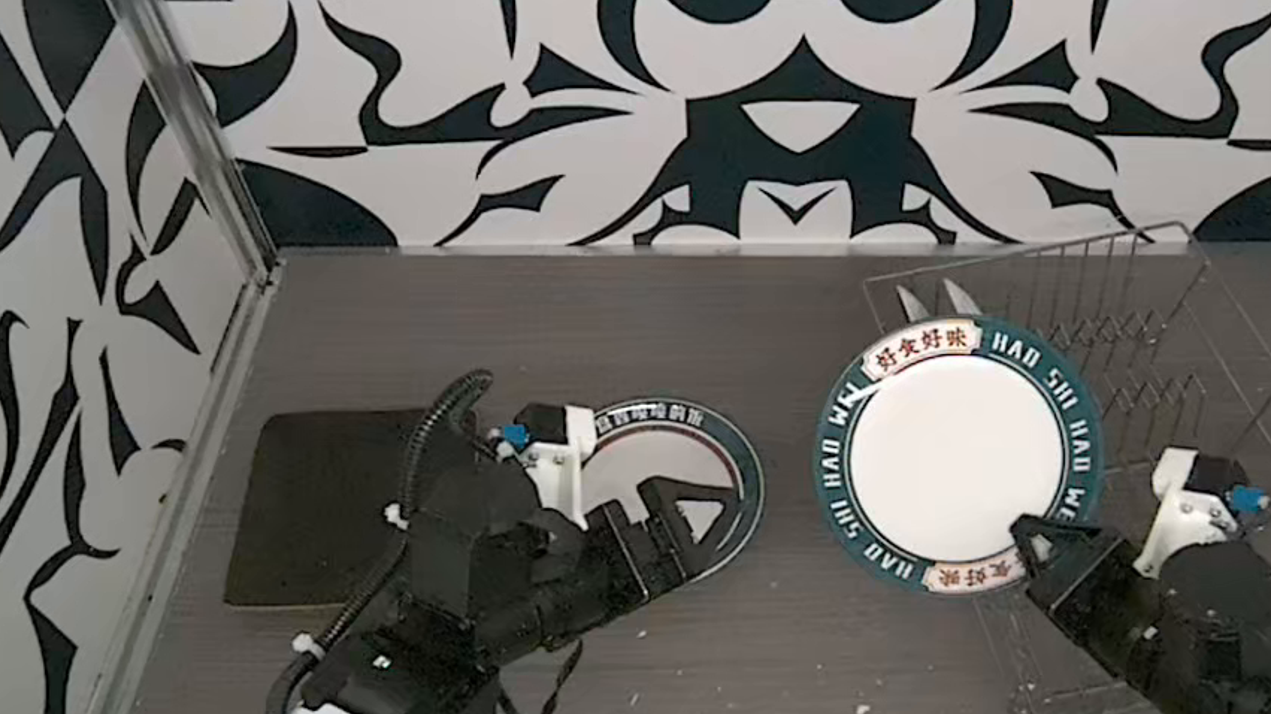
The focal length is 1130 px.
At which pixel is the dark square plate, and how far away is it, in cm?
(286, 456), 104.9 cm
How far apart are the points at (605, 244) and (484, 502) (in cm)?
71.8
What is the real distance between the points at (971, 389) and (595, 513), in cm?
28.8
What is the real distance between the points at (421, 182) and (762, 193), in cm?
36.8
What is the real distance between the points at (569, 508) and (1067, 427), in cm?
34.1
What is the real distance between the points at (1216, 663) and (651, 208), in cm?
83.1
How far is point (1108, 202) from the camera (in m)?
1.257
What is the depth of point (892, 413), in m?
0.830
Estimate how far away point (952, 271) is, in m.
1.090
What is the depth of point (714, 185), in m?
1.235
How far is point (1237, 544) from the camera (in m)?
0.583
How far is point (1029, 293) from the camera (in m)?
1.117
